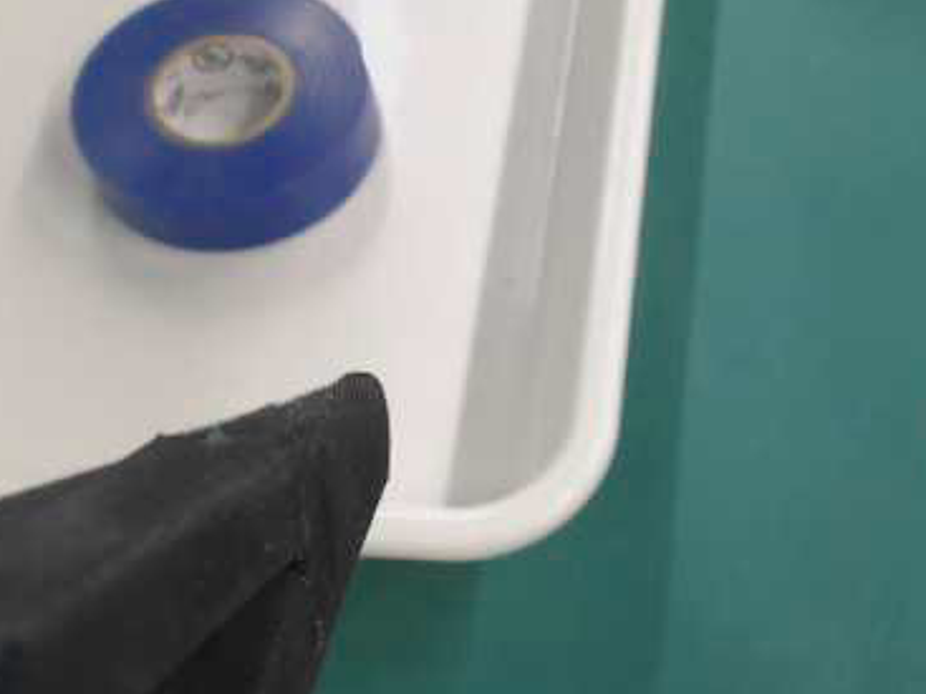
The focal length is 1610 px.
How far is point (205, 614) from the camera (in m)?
0.120
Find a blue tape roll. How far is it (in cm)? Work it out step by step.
Position in the image: (228, 129)
Endpoints: (84, 157), (368, 75)
Apparent size = sqrt((368 - 84)**2 + (157 - 75)**2) = 296 px
Real size ~ 7.3 cm
Distance from the camera = focal length * real size / apparent size = 1610 * 7.3 / 296 = 39.7 cm
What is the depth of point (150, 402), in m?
0.384
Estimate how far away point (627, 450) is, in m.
0.375
